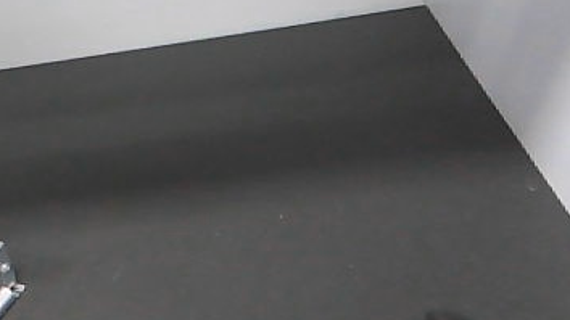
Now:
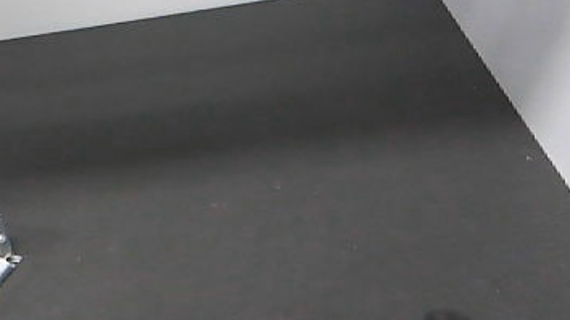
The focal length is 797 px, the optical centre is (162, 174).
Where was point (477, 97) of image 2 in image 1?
[479, 126]
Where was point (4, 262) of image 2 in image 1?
[7, 292]
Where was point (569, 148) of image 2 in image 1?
out of view
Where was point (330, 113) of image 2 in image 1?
[333, 142]
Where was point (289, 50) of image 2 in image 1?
[291, 79]
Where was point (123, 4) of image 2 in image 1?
[127, 32]
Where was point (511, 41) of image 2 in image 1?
[512, 70]
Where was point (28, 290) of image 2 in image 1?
[31, 319]
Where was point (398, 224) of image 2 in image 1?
[401, 253]
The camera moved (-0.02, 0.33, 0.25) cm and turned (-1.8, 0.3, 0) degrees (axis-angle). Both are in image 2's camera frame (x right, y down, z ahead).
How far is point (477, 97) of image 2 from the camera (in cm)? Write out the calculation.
Match in image 1: (479, 126)
Lens distortion: small
Corrected for the turn = (479, 126) rotated by (1.8, -0.3, 0) degrees = (475, 101)
Parallax in y = 101 − 97 = 4 px, too small to triangulate
Estimated depth ≈ 62.6 cm
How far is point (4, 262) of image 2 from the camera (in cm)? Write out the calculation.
Match in image 1: (7, 292)
Lens distortion: small
Corrected for the turn = (7, 292) rotated by (1.8, -0.3, 0) degrees = (3, 267)
Parallax in y = 267 − 262 = 5 px, too small to triangulate
Estimated depth ≈ 54.9 cm
